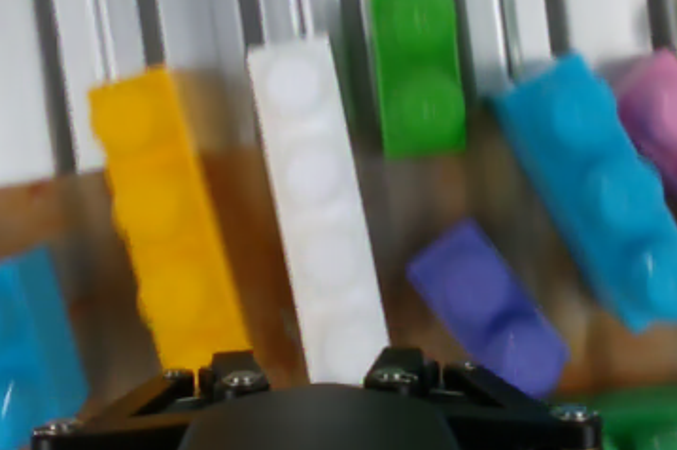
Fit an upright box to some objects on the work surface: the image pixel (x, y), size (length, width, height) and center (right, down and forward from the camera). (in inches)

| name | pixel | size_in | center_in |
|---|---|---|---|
| blue toy brick | [460, 276] | [2.5, 1.2, 1.6] | [2.2, 1.2, 12.8] |
| yellow toy brick | [163, 208] | [4.2, 1.3, 1.5] | [-2.5, -0.1, 12.6] |

